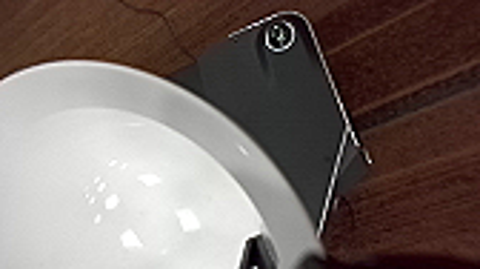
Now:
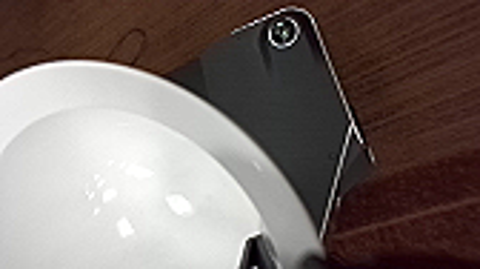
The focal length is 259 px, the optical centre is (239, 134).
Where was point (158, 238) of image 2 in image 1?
[156, 252]
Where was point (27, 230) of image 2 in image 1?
[29, 243]
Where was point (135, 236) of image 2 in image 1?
[134, 249]
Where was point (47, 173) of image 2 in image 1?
[49, 187]
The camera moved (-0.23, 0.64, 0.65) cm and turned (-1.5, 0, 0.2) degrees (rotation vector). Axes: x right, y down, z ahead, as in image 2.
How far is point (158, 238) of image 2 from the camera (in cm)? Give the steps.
In image 1: (156, 252)
Lens distortion: small
Without the rotation = (156, 252) rotated by (1.5, 0, -0.2) degrees = (157, 244)
Disparity in y = 244 − 238 = 6 px, too small to triangulate
Estimated depth ≈ 16.1 cm
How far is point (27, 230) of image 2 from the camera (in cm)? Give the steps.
In image 1: (29, 243)
Lens distortion: small
Without the rotation = (29, 243) rotated by (1.5, 0, -0.2) degrees = (32, 236)
Disparity in y = 236 − 230 = 6 px, too small to triangulate
Estimated depth ≈ 15.7 cm
